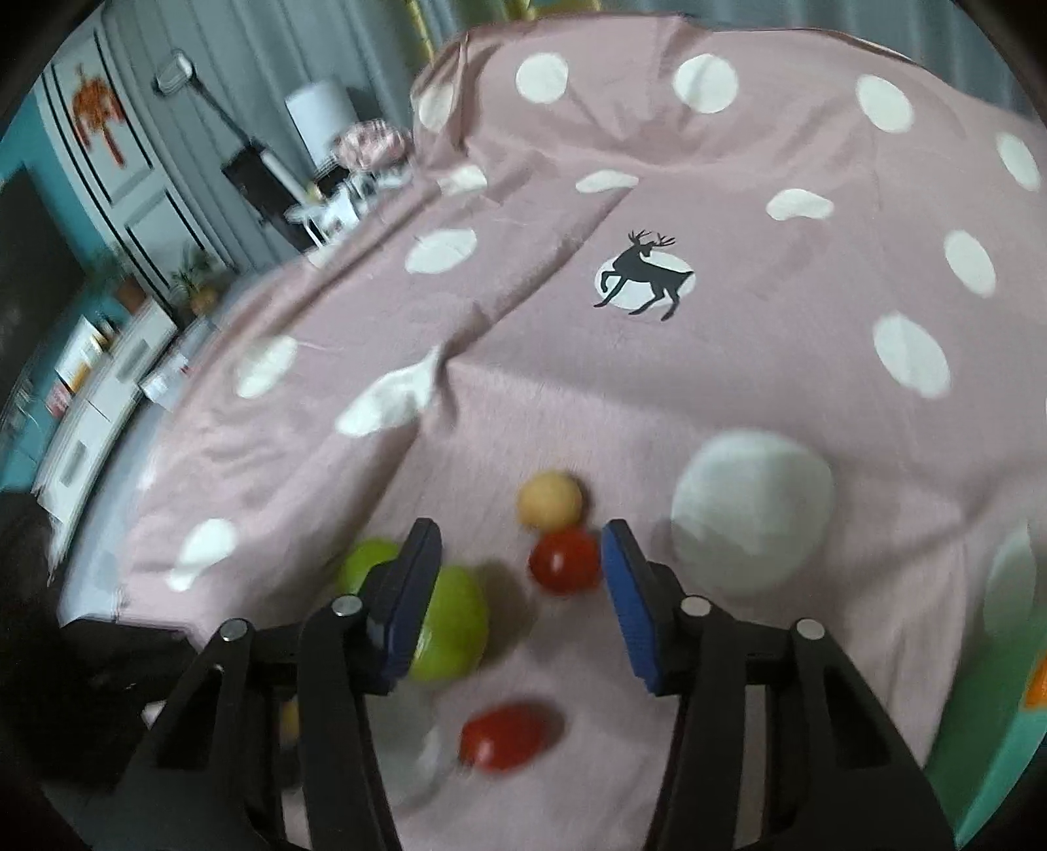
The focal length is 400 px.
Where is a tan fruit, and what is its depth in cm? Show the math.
Position in the image: (550, 500)
Opposite edges: (516, 508), (585, 495)
Size in pixels = sqrt((585 - 516)^2 + (508 - 495)^2) = 70 px
Real size: about 2.9 cm
Depth = focal length * real size / size in pixels = 400 * 2.9 / 70 = 16.6 cm
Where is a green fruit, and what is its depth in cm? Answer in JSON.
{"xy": [452, 622], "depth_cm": 13.1}
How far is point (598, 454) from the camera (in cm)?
17.3
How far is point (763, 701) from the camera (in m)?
0.106
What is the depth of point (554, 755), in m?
0.117
